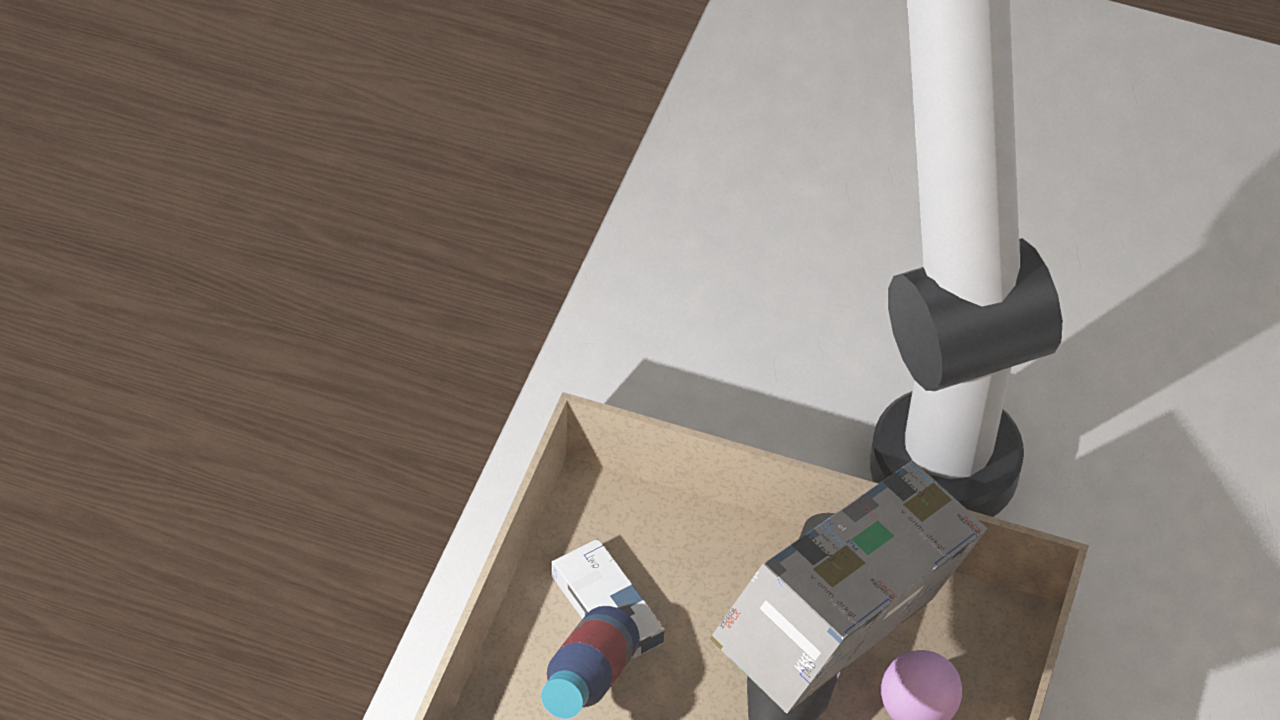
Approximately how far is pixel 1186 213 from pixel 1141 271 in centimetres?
7.7

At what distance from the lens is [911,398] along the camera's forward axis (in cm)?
203.2

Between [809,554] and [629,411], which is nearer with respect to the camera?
[809,554]

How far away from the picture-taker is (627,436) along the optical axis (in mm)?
2037

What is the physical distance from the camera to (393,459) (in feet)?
10.258

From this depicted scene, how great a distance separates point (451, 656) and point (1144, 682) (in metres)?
0.502

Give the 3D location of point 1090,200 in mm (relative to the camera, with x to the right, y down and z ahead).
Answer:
(371, -131, 2259)

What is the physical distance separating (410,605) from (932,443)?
1.116 m

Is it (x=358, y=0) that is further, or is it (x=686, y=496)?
(x=358, y=0)

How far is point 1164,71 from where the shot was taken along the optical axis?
2350 millimetres

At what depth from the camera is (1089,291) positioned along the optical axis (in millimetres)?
2200

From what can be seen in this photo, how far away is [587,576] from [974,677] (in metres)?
0.288

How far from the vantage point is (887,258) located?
221.5 cm

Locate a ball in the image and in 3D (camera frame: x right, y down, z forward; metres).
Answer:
[921, 687], at (0.196, 0.228, 1.906)

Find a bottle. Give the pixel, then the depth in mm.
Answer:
(589,661), 1874 mm

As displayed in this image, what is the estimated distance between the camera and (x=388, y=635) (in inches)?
117.47

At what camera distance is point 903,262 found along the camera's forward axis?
2.213 meters

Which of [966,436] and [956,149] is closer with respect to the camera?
[956,149]

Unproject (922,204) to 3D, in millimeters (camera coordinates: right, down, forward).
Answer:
(194, -107, 1881)
